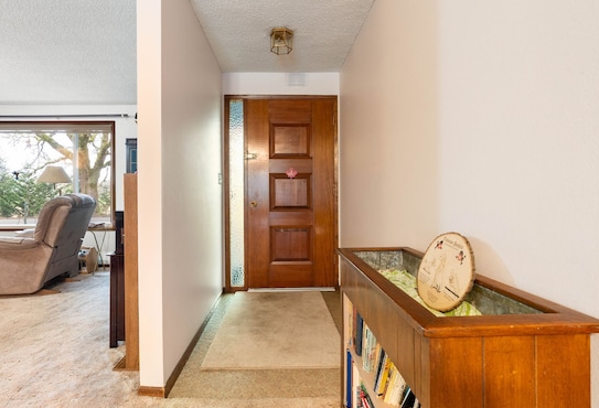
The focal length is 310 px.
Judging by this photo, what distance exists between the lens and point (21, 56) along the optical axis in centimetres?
265

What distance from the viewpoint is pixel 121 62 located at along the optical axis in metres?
2.87

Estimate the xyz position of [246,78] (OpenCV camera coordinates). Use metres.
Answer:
(-0.55, -1.28, 3.06)

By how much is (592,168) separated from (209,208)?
7.37 ft

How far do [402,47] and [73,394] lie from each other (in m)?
2.33

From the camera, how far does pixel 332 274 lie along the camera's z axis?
322 cm

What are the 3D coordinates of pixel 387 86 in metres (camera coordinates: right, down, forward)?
(0.47, -0.63, 1.66)

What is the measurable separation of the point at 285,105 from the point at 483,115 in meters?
2.43

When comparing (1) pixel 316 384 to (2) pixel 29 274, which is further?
(2) pixel 29 274

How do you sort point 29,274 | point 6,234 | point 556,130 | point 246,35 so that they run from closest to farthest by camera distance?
point 556,130, point 246,35, point 29,274, point 6,234

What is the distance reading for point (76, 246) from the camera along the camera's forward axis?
3.37 metres

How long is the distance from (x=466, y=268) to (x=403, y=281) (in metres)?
0.29

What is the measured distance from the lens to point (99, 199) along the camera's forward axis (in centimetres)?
423

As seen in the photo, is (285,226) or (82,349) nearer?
(82,349)

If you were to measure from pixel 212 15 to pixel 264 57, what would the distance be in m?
0.74

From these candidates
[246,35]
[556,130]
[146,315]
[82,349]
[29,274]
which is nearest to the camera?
[556,130]

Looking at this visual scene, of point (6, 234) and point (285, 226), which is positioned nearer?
point (285, 226)

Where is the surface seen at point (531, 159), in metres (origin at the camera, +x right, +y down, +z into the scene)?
(0.54, -0.11, 0.75)

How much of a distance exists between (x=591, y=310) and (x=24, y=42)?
370cm

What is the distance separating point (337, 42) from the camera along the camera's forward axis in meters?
2.48

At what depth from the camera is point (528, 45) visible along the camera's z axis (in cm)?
75

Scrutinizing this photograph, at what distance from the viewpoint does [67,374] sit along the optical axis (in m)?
1.63

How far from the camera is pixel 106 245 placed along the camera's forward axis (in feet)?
13.8
